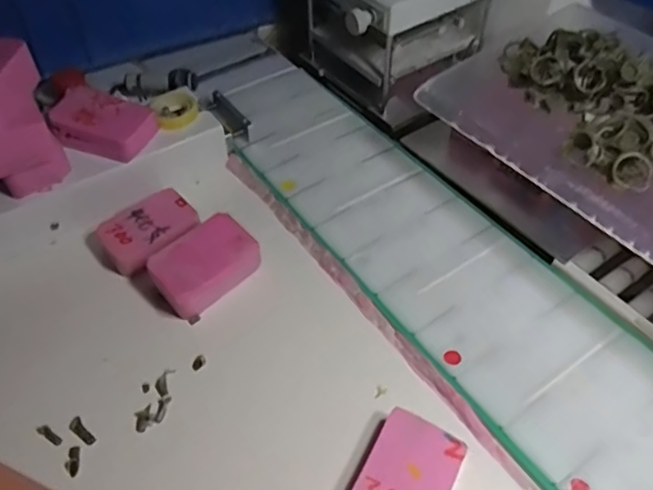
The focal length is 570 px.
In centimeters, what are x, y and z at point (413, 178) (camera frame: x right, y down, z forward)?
(7.1, -5.5, 47.0)

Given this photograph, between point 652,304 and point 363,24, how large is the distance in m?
0.302

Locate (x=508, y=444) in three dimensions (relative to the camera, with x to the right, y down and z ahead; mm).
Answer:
(104, 114, 334)

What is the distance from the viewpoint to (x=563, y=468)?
1.050 feet

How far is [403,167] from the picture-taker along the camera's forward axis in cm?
47.9

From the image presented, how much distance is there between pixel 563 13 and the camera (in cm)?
45.9

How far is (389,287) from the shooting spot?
15.74 inches

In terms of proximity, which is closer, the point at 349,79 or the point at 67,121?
the point at 67,121

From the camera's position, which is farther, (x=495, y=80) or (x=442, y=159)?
(x=442, y=159)

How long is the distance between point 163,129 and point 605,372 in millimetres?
361

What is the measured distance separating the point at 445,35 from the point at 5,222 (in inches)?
17.06

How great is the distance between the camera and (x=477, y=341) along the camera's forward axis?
37.1 cm

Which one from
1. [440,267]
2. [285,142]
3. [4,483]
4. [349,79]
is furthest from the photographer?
[349,79]

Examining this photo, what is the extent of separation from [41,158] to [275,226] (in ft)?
0.576

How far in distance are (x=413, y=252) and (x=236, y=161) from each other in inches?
6.99

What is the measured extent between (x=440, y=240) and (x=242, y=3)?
379 millimetres

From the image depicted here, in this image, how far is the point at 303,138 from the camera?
50.2cm

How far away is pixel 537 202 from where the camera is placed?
1.494ft

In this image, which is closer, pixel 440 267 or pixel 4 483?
pixel 4 483

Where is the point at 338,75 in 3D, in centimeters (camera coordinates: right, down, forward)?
(1.2, -17.8, 59.0)

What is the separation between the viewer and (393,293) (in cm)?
39.6

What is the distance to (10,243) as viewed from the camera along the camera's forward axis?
40.9 centimetres

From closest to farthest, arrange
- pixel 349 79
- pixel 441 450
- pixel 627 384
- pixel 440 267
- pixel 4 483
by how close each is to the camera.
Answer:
pixel 4 483 → pixel 441 450 → pixel 627 384 → pixel 440 267 → pixel 349 79
